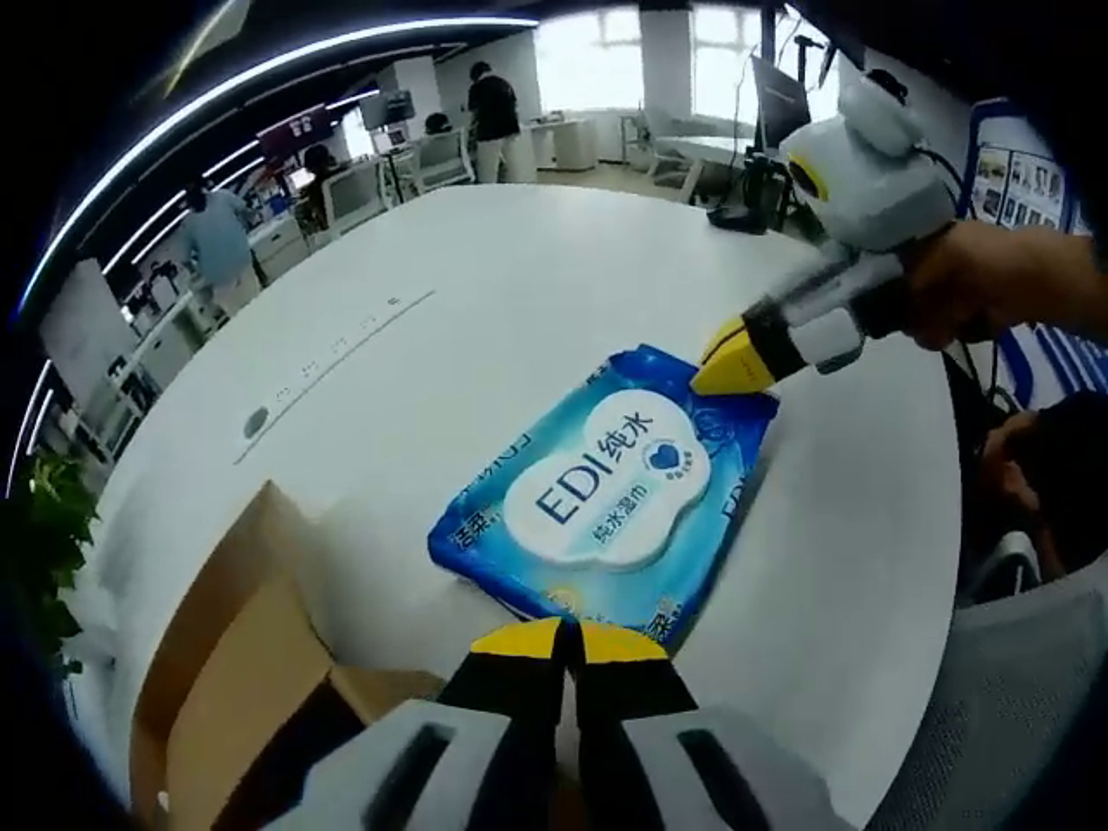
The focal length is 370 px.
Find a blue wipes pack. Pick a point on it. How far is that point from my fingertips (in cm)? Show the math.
Where the fingertips would meet: pixel (564, 591), depth ≈ 12.4 cm
Blue wipes pack: pixel (601, 518), depth ≈ 15.6 cm
Ahead = object depth - fingertip depth = 15.6 - 12.4 = 3.2 cm
Right of the fingertips ≈ 1.5 cm
Down from the fingertips ≈ -2.1 cm
Total distance = √(ahead² + right² + down²) = √(3.2² + 1.5² + (-2.1)²) = 4.1 cm
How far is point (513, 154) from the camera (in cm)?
244.8
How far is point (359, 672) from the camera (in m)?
0.087
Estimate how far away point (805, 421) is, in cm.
22.6
